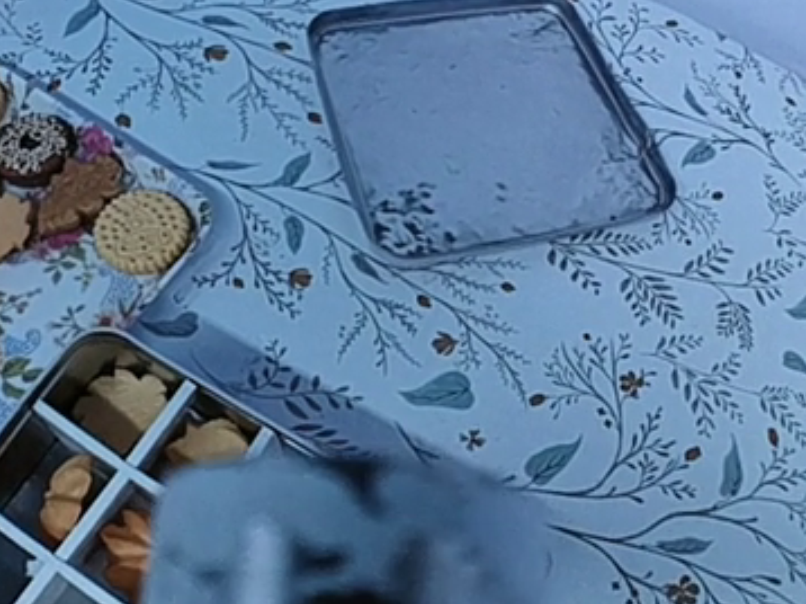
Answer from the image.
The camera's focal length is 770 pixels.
Query: Which side of the brown chip cookie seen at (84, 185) is its far side from the gripper, right or left, as the camera sees it?
Result: left
Query: A crop window starts centred on the image; to move it farther from the brown chip cookie, should it slide left or right?
Result: right
